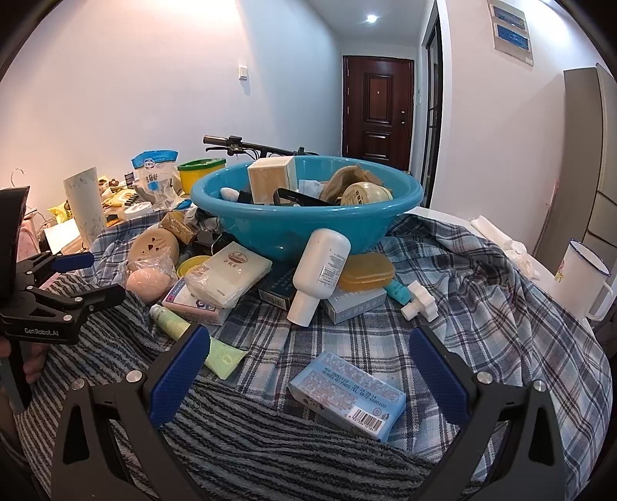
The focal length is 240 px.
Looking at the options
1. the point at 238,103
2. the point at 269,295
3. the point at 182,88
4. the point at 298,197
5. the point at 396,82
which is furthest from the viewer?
the point at 396,82

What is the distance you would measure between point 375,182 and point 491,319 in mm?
243

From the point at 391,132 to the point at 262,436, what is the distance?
164.85 inches

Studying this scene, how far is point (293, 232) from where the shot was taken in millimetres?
237

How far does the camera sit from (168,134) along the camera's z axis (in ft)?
2.632

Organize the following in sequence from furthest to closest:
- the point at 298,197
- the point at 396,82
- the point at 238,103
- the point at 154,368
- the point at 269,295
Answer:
the point at 396,82 > the point at 238,103 > the point at 298,197 > the point at 269,295 > the point at 154,368

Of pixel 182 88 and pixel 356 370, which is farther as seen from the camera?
pixel 182 88

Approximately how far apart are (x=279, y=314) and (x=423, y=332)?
16.2 centimetres

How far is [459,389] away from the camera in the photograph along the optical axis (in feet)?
0.183

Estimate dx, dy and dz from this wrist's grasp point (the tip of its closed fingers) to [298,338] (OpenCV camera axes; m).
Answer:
(-0.009, 0.037, 0.077)

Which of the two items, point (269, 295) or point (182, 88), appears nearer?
point (269, 295)

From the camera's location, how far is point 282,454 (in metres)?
0.094

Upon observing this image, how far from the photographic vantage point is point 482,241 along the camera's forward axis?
0.889ft

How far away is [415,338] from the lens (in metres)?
0.095

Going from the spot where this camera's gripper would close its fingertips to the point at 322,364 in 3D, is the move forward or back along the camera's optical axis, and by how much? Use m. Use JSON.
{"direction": "forward", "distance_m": 0.032}

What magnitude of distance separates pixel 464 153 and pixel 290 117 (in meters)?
1.457

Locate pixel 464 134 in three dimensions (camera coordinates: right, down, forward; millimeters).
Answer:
(955, -750, 1062)

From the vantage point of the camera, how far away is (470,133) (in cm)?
104.2

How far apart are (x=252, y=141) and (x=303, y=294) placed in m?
1.507

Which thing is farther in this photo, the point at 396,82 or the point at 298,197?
the point at 396,82

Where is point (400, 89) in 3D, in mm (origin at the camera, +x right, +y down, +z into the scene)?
(1512, -2729, 2919)

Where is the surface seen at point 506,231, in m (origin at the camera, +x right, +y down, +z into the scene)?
(1.378, -0.178, 1.203)

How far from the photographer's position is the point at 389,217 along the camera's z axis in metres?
0.249

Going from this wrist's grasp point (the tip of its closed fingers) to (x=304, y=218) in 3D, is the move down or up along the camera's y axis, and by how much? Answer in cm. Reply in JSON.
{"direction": "up", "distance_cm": 7.1}

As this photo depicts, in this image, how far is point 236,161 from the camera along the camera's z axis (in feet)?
4.287

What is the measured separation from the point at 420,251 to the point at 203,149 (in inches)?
44.73

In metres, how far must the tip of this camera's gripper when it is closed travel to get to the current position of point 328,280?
0.078
